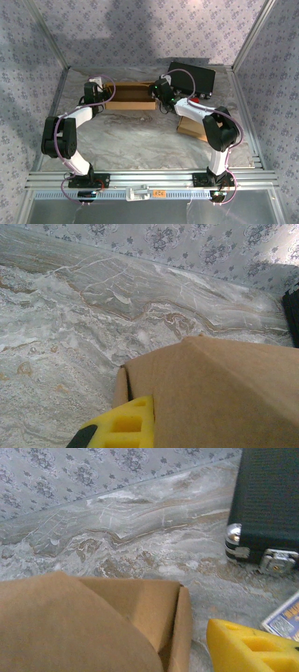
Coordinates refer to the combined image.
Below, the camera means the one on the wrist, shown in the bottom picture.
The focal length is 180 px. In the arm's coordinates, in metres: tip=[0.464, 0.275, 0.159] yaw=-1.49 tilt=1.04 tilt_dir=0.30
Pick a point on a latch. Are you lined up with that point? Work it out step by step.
Latch: pixel (277, 561)
Going straight down, the gripper lands at: (196, 652)
Offset right in the image ~ 0.096 m
Offset up in the image ~ 0.070 m
Image right, in the arm's axes = (cos(yaw), sin(yaw)) = (cos(-1.49), sin(-1.49)) = (0.081, -0.997)
Image up, in the arm's axes = (-sin(yaw), cos(yaw)) = (0.997, 0.081)
Move = offset right * image right + offset up * image up = 0.096 * (0.081, -0.997) + 0.070 * (0.997, 0.081) = (0.078, -0.090) m
Target = tip + move = (0.464, 0.275) + (0.078, -0.090) = (0.542, 0.185) m
Length of the move = sqrt(0.078**2 + (-0.090)**2) = 0.119 m
Lined up (within 0.02 m)? 0.119 >= 0.02, so no
